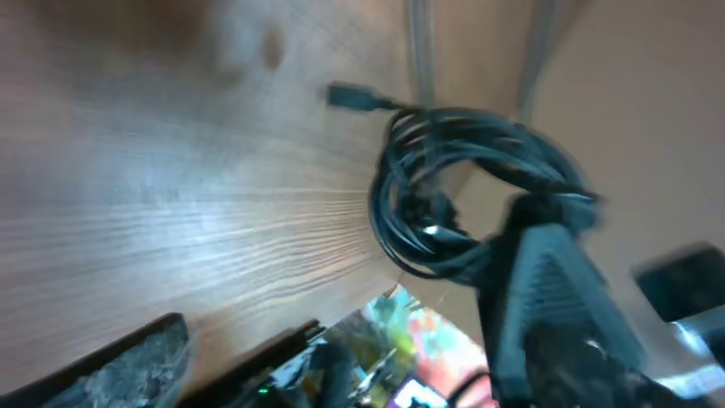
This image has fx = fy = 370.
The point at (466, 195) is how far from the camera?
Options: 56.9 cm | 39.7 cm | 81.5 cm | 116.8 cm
81.5 cm
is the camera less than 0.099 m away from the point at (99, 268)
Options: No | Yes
No
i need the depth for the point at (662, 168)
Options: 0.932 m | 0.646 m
0.646 m
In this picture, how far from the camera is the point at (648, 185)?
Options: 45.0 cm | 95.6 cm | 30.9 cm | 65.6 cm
65.6 cm
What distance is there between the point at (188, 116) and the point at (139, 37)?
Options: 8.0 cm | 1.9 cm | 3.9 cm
3.9 cm
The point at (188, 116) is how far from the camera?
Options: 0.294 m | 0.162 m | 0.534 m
0.162 m
